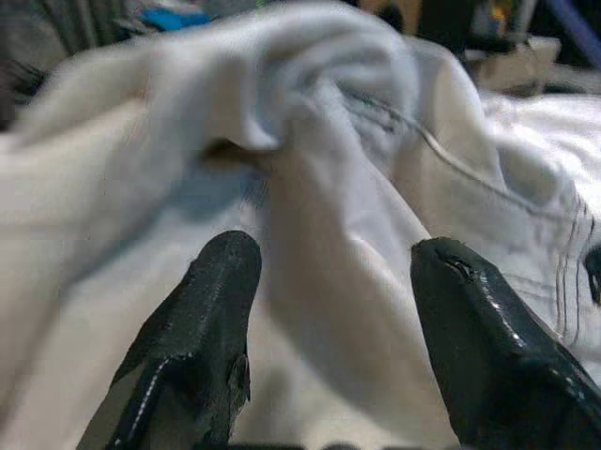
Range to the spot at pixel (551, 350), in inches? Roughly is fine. 2
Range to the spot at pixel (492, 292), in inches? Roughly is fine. 3
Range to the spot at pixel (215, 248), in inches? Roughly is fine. 3
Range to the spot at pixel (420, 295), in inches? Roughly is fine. 4
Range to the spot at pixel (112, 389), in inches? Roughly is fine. 2
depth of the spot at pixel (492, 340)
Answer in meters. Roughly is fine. 0.06
